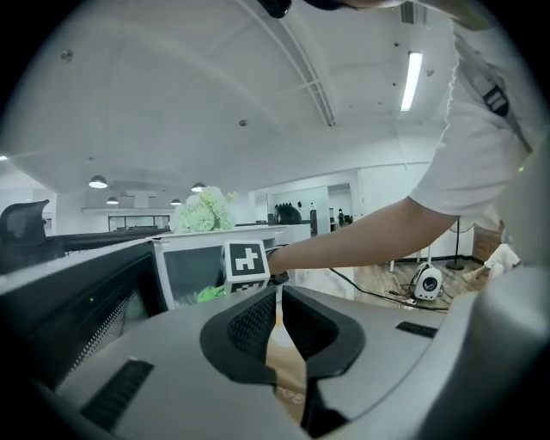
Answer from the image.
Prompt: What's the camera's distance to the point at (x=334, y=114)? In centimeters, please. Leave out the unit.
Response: 243.3

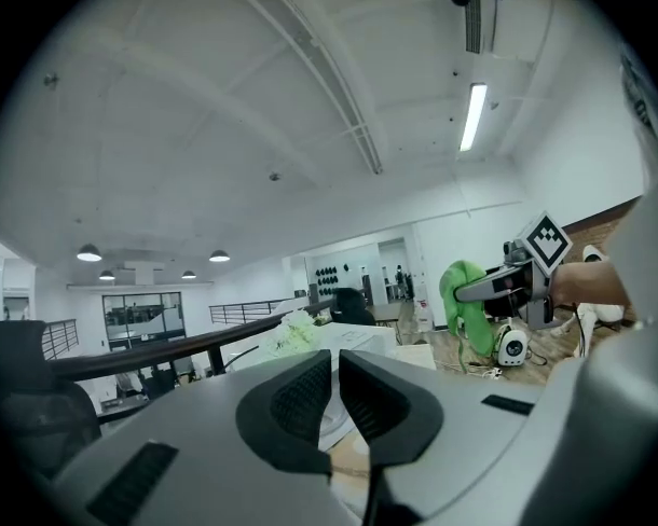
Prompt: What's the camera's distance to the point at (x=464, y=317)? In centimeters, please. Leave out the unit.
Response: 19.8

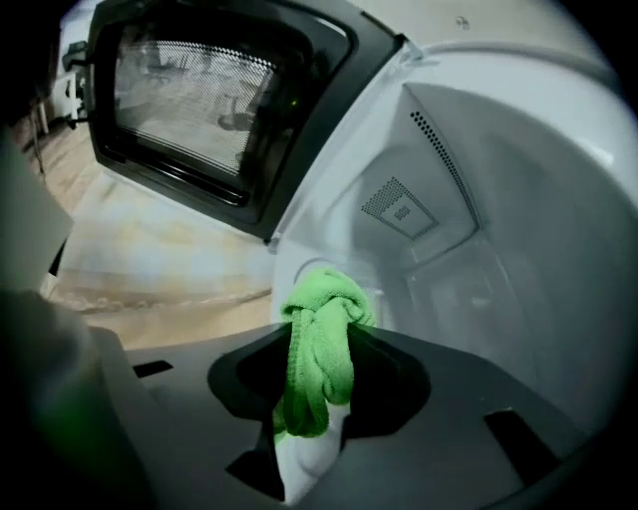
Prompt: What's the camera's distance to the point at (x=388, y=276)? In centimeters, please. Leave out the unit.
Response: 25.5

